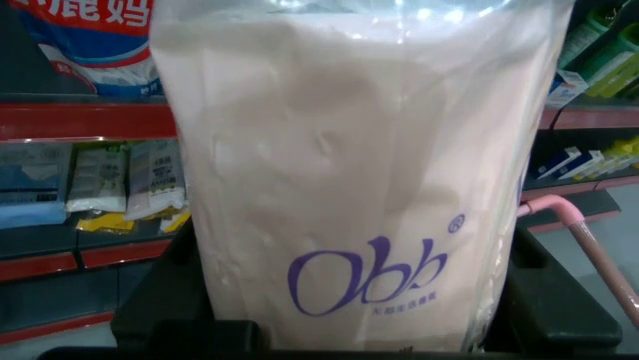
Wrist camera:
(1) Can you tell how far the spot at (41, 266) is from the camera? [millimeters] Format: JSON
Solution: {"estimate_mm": 622}
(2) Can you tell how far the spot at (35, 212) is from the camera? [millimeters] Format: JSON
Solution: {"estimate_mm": 607}
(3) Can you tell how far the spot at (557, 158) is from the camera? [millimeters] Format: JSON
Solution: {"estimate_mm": 1032}
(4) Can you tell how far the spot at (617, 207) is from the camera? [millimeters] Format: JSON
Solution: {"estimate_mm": 1692}
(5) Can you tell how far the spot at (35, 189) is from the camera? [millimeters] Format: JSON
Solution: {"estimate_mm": 615}
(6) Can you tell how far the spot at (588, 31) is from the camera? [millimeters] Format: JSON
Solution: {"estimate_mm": 583}
